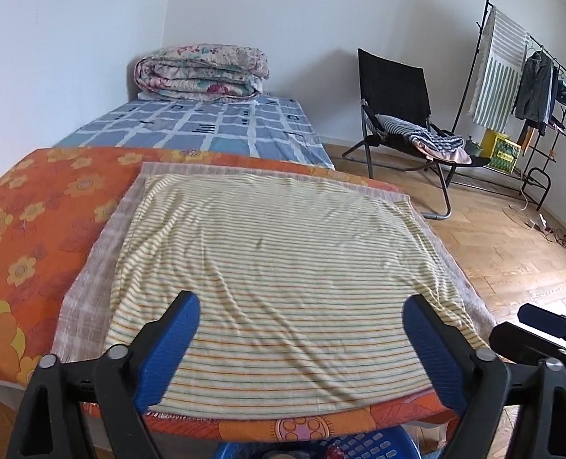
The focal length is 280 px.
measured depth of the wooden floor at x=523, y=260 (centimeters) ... 113.7
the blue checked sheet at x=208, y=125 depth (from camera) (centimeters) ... 98.7
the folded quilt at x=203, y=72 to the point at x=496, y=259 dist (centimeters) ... 180.8
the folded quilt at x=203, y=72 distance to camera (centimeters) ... 125.6
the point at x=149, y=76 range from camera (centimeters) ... 119.5
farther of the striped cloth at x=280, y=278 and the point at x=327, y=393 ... striped cloth at x=280, y=278
